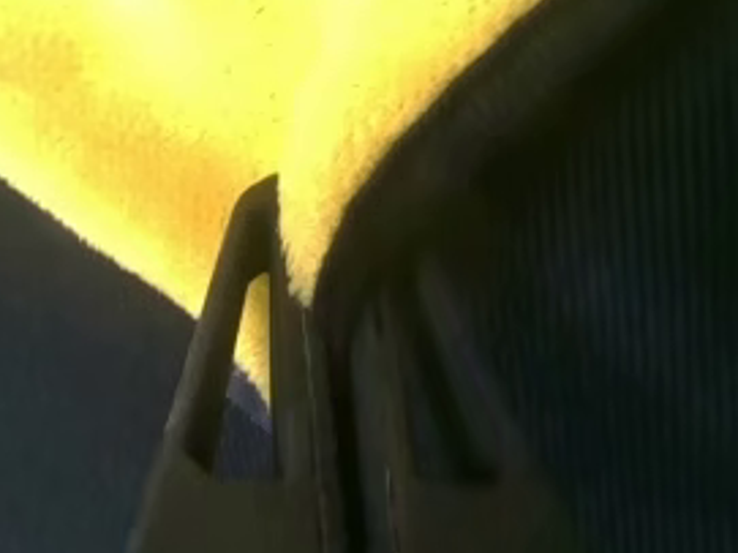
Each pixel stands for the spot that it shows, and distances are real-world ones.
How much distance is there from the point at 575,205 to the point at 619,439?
0.122ft

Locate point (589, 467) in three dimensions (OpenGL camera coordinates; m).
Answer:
(0.033, -0.029, -0.142)

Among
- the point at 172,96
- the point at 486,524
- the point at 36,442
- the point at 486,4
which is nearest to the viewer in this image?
the point at 486,524

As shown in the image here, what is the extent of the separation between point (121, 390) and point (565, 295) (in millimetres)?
81

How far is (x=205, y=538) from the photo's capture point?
81mm

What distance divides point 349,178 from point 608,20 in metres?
0.037

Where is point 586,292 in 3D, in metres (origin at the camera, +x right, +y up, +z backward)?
(0.030, -0.002, -0.131)

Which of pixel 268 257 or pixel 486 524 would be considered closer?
pixel 486 524

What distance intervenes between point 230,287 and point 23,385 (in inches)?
3.01

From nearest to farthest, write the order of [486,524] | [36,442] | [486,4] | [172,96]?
[486,524] → [486,4] → [172,96] → [36,442]

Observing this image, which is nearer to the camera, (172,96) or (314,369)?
(314,369)

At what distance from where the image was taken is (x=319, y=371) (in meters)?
0.103

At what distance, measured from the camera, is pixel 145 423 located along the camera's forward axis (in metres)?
0.162

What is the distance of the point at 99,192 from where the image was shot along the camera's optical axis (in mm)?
144

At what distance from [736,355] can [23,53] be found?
0.117 metres

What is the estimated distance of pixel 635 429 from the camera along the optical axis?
137 mm

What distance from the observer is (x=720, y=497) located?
13.8 centimetres

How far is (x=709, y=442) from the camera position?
0.135 m

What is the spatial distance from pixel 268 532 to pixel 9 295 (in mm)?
98

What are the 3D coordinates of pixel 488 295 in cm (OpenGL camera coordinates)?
(1.7, -0.3, -13.4)

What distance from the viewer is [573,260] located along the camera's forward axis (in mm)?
129

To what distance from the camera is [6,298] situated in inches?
6.26

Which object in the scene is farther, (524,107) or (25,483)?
(25,483)
